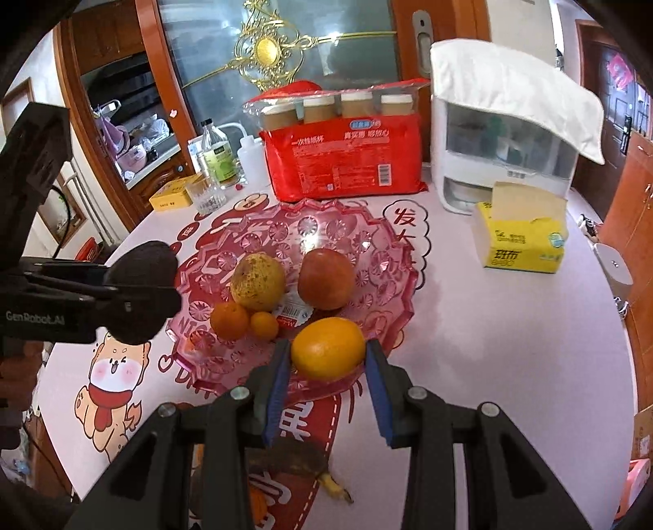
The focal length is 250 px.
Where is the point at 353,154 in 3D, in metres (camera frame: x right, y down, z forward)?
(0.045, -0.215, 0.384)

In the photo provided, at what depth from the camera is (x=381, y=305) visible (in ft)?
0.785

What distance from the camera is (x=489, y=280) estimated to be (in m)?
0.284

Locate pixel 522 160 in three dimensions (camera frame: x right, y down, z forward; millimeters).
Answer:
(294, -182, 256)

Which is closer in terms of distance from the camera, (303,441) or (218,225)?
(303,441)

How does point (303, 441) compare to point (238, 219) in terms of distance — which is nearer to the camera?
point (303, 441)

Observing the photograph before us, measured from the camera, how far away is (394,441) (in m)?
0.061

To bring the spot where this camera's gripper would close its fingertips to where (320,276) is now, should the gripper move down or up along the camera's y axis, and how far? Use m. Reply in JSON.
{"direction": "up", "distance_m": 0.041}

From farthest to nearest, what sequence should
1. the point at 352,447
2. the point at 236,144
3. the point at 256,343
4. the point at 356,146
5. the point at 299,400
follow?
the point at 236,144, the point at 356,146, the point at 256,343, the point at 352,447, the point at 299,400

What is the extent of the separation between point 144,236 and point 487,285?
764 mm

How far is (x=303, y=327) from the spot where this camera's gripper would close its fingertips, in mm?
159

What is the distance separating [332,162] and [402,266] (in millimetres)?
255

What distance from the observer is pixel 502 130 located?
0.243 meters

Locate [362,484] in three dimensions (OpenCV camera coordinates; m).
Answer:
(0.031, 0.183, 0.167)

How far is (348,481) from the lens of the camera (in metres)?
0.171

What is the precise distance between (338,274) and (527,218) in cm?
27.8

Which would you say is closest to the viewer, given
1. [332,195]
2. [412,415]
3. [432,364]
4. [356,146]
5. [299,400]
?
[412,415]

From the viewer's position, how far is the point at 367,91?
32.6 centimetres

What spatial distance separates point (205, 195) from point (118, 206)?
102.2cm

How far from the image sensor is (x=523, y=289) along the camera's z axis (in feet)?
0.862

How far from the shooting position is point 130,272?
0.394 feet

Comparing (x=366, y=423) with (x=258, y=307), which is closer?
(x=366, y=423)

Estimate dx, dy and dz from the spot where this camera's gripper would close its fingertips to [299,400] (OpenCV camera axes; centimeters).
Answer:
(-2.2, 5.2, 4.0)

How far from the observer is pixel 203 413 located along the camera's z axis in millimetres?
67

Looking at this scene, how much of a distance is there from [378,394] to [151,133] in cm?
193.2

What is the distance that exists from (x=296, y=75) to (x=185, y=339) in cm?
57.9

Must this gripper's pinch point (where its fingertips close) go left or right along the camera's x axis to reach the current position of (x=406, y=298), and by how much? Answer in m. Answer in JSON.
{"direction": "right", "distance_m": 0.069}
